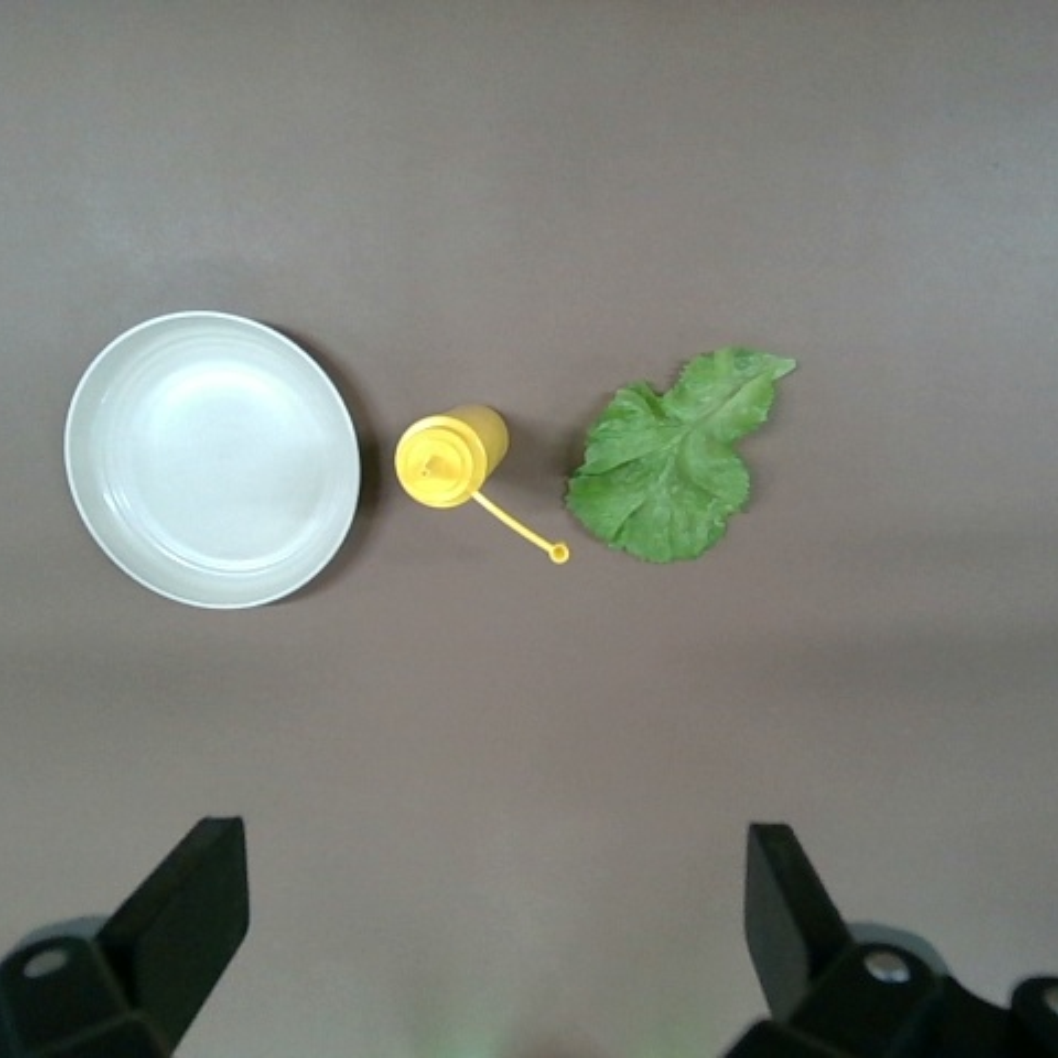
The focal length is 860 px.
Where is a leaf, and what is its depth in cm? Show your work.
Position in the image: (660, 483)
Edges: (635, 556), (707, 352)
Size in pixels = √((707 − 635)² + (556 − 352)²) = 216 px
True size ≈ 14.5 cm
Distance from the camera = focal length × true size ÷ size in pixels = 860 × 14.5 ÷ 216 = 57.7 cm
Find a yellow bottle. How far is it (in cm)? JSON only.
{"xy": [450, 452], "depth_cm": 43.5}
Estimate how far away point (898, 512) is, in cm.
58.1
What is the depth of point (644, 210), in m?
0.545
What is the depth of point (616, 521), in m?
0.584
